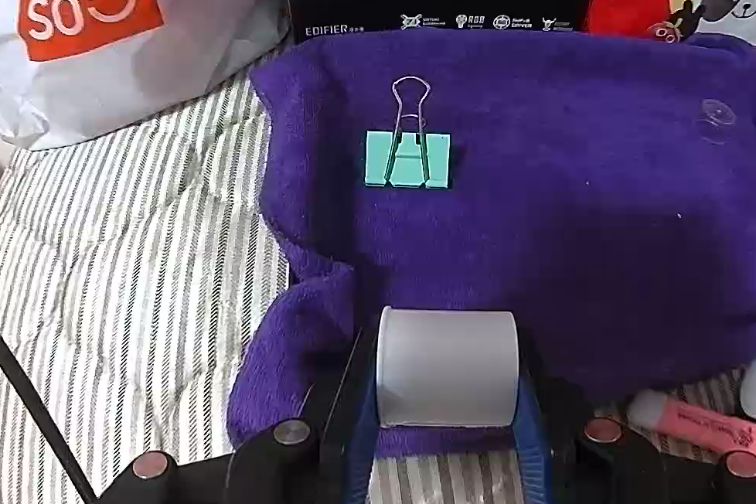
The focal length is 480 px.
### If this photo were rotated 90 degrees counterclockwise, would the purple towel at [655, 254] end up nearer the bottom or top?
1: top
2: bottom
1: top

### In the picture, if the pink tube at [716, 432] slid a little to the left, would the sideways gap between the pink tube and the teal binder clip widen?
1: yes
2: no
2: no

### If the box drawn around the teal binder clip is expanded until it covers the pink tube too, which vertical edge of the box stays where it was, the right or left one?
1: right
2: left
2: left

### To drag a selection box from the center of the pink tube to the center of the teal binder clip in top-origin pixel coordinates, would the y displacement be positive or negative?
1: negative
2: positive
1: negative

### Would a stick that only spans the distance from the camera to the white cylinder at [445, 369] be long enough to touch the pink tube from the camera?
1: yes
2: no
2: no

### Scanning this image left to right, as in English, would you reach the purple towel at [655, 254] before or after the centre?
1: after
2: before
1: after

